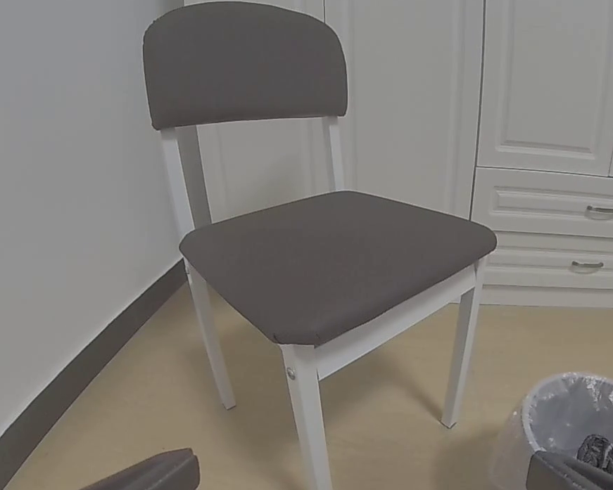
* **closest to lens, the spot at pixel (522, 29) or the spot at pixel (374, 249):** the spot at pixel (374, 249)
* **the spot at pixel (170, 318) distance from lens:** 116.9 cm
* **the spot at pixel (450, 273) depth:** 43.5 cm
* **camera-to-spot at pixel (412, 372) distance:** 83.4 cm
* **the spot at pixel (596, 249) depth estimate:** 89.3 cm
* **the spot at pixel (251, 175) camera range:** 107.9 cm
* **3D distance between the spot at pixel (170, 318) and the spot at pixel (596, 249):** 136.9 cm
